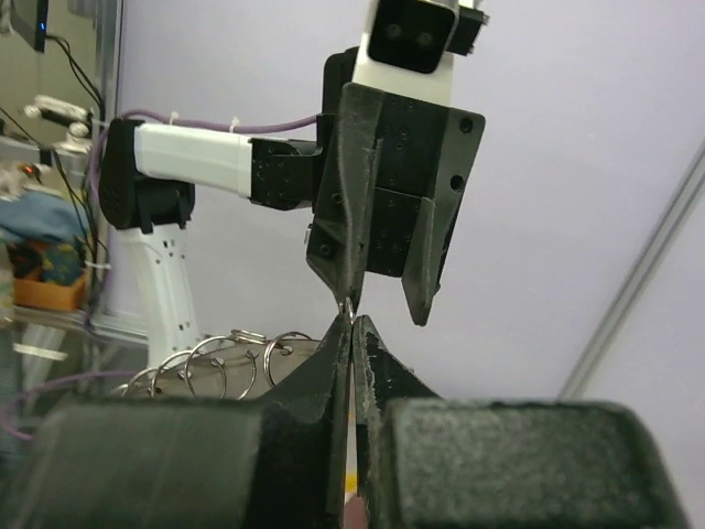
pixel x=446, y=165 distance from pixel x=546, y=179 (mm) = 644
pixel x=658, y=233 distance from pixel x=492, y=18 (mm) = 506
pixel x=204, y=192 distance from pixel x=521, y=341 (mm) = 704
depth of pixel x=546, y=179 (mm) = 781
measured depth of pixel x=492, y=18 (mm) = 678
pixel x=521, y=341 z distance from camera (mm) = 915
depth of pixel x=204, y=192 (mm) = 777
